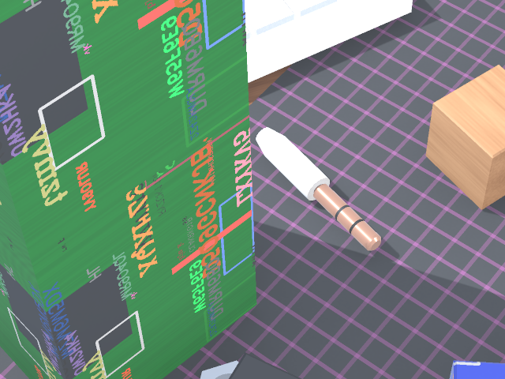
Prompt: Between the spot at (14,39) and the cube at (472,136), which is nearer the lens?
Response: the spot at (14,39)

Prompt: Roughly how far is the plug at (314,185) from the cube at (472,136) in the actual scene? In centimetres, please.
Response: about 5.6 centimetres

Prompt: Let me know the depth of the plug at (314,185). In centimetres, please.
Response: about 42.2 centimetres

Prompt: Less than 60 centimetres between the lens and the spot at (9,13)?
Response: yes

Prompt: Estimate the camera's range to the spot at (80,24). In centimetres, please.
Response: about 25.8 centimetres

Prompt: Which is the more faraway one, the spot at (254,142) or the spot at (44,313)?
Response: the spot at (254,142)

